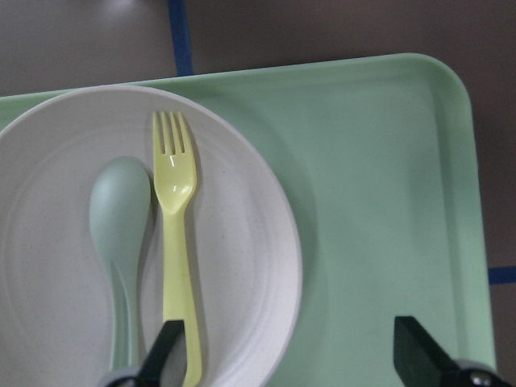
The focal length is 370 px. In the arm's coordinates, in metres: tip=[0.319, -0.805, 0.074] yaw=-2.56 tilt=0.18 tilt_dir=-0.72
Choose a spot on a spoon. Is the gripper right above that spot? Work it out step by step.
Spoon: pixel (121, 193)
Going straight down, the gripper lands at: (286, 307)
Error right in the image ≈ -0.093 m
Error up in the image ≈ 0.065 m
Image right, in the arm's axes = (cos(yaw), sin(yaw)) = (cos(-2.56), sin(-2.56)) = (-0.836, -0.549)
Image up, in the arm's axes = (-sin(yaw), cos(yaw)) = (0.549, -0.836)
Move = error right × image right + error up × image up = -0.093 × (-0.836, -0.549) + 0.065 × (0.549, -0.836) = (0.113, -0.003) m
New position = tip + move = (0.319, -0.805) + (0.113, -0.003) = (0.432, -0.808) m
Distance to move = √(0.113² + (-0.003)²) = 0.113 m
Lined up (within 0.02 m)? 0.113 ≥ 0.02, so no
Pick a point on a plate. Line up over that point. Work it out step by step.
Plate: pixel (56, 148)
Going straight down, the gripper lands at: (286, 307)
Error right in the image ≈ -0.131 m
Error up in the image ≈ 0.091 m
Image right, in the arm's axes = (cos(yaw), sin(yaw)) = (cos(-2.56), sin(-2.56)) = (-0.836, -0.549)
Image up, in the arm's axes = (-sin(yaw), cos(yaw)) = (0.549, -0.836)
Move = error right × image right + error up × image up = -0.131 × (-0.836, -0.549) + 0.091 × (0.549, -0.836) = (0.159, -0.004) m
New position = tip + move = (0.319, -0.805) + (0.159, -0.004) = (0.478, -0.809) m
Distance to move = √(0.159² + (-0.004)²) = 0.159 m
Lined up already (within 0.02 m)? 0.159 ≥ 0.02, so no
